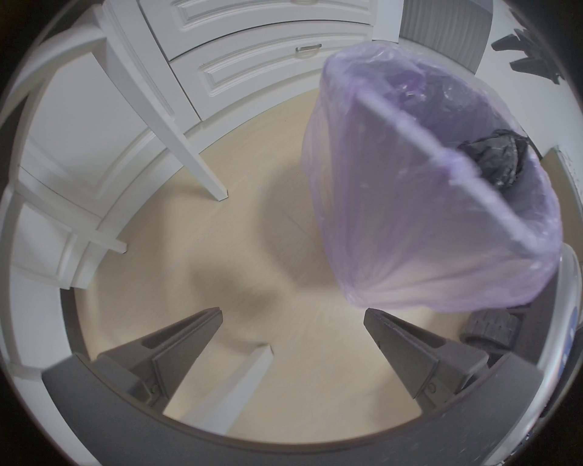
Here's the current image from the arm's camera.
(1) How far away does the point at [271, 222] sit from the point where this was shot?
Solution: 12.1 in
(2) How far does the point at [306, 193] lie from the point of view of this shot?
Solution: 12.6 in
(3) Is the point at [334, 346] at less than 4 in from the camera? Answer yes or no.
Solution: No
